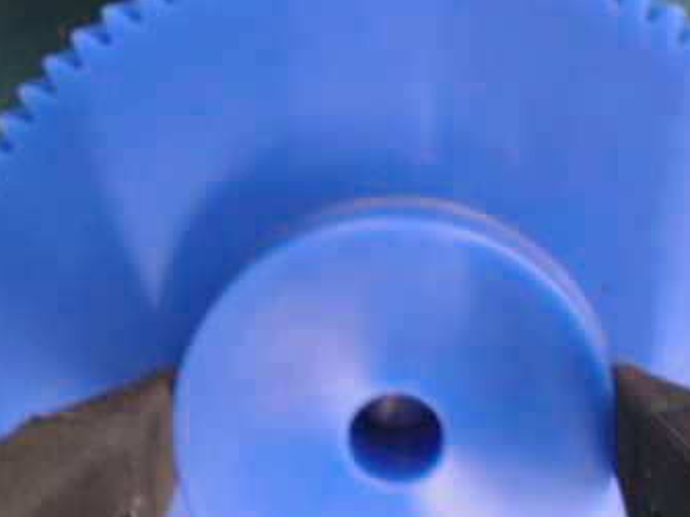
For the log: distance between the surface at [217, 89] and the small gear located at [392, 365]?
4 cm.
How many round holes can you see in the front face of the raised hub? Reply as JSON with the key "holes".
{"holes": 1}
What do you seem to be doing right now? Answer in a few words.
Gripping a gear by its hub
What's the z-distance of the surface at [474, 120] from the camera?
14 cm.
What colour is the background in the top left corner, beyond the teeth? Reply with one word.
Green
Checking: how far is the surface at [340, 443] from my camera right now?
14 cm.
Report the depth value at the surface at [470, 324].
13 cm.
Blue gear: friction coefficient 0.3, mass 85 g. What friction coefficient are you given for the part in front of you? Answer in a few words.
A coefficient of 0.3
